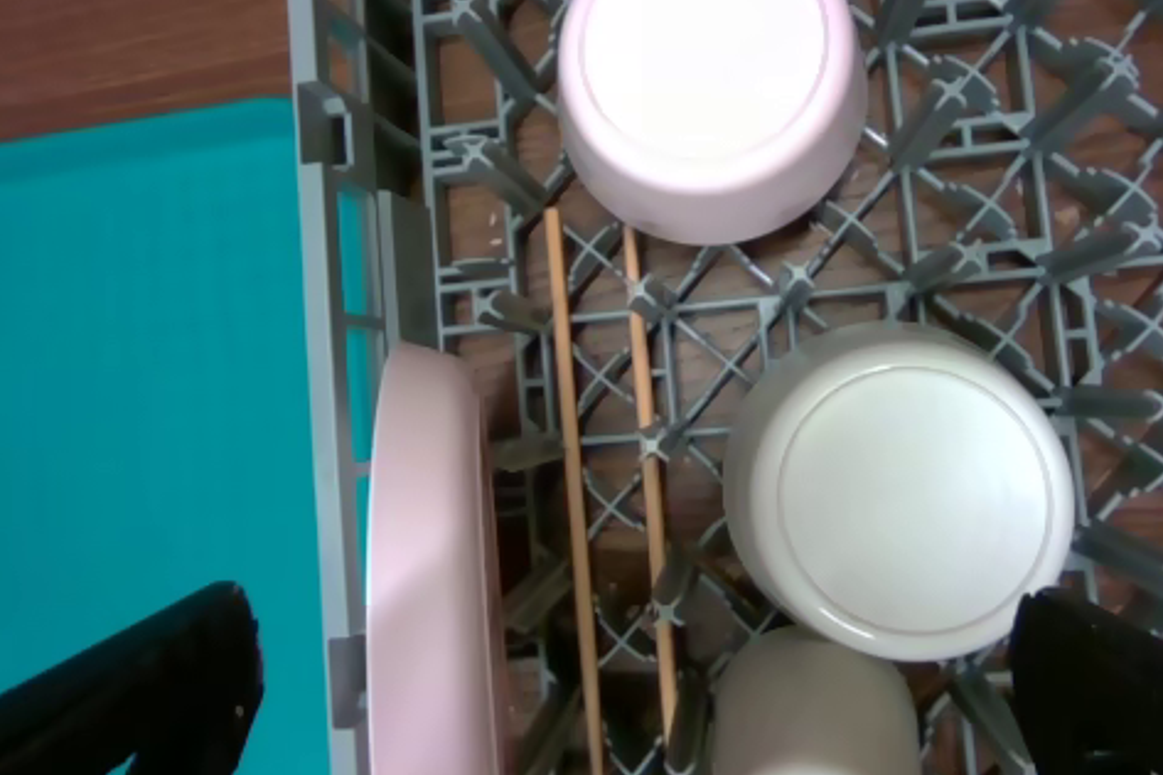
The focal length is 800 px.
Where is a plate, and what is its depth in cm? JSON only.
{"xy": [426, 562], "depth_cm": 16.7}
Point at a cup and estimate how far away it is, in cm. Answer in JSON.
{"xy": [812, 722], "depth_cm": 23.8}
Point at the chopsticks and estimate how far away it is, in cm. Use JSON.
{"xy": [569, 439], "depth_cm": 33.4}
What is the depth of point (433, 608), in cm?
16.3
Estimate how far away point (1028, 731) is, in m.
0.092
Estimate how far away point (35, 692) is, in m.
0.065
